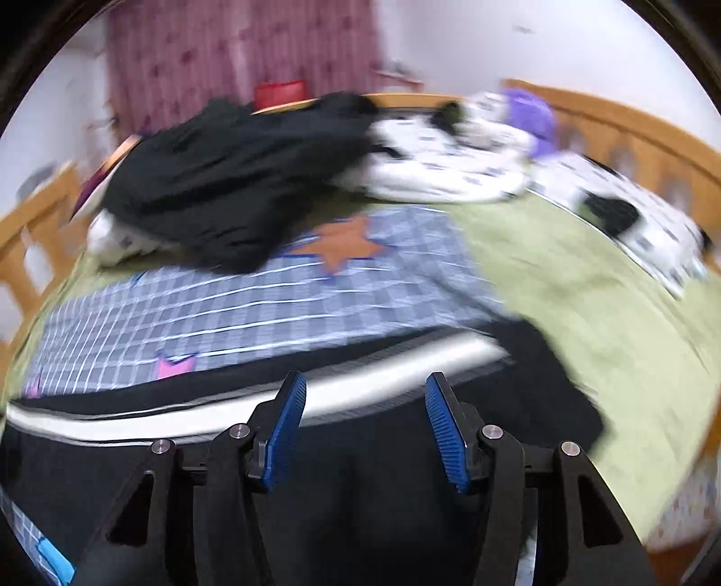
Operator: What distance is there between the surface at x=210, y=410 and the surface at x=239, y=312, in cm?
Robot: 15.9 centimetres.
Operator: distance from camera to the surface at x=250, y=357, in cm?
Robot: 29.3 centimetres.
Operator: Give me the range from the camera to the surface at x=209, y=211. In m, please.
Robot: 0.385 metres.
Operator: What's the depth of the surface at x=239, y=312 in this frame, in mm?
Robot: 349 millimetres.
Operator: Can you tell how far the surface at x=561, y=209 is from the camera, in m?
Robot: 0.563 metres.
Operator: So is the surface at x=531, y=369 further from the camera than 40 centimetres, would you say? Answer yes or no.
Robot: No.
